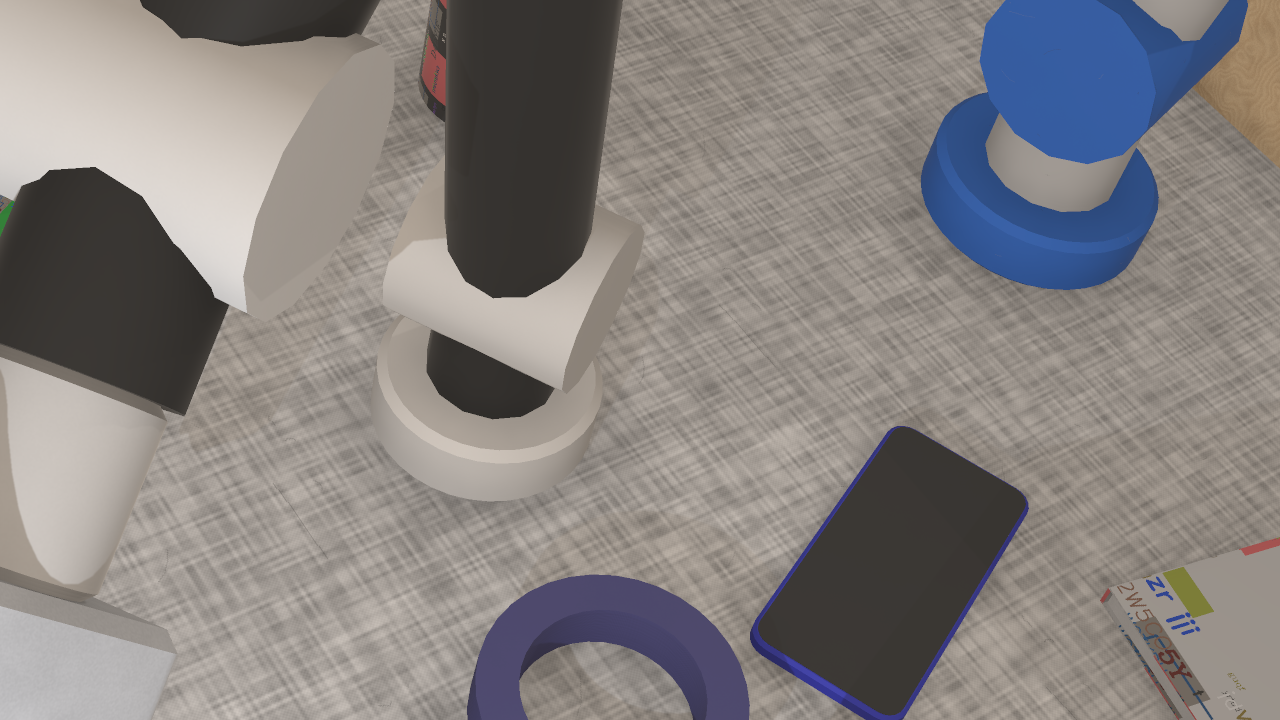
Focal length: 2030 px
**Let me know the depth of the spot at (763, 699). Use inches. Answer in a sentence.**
The distance between the lens and the spot at (763, 699) is 33.2 in.

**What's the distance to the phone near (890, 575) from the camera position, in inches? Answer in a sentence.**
The image puts the phone near (890, 575) at a depth of 35.0 in.

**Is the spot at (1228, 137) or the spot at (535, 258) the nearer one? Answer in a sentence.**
Depth-wise, of the spot at (1228, 137) and the spot at (535, 258), the nearer is the spot at (535, 258).

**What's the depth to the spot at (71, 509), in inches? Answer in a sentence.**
The spot at (71, 509) appears at a camera distance of 19.0 in.

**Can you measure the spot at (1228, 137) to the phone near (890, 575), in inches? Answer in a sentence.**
The segment joining the spot at (1228, 137) and the phone near (890, 575) has a length of 16.2 in.

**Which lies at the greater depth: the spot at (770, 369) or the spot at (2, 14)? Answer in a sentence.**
Out of the spot at (770, 369) and the spot at (2, 14), the one further from the camera is the spot at (770, 369).

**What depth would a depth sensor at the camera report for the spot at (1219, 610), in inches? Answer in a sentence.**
Measured from the camera, the spot at (1219, 610) is 35.8 in away.

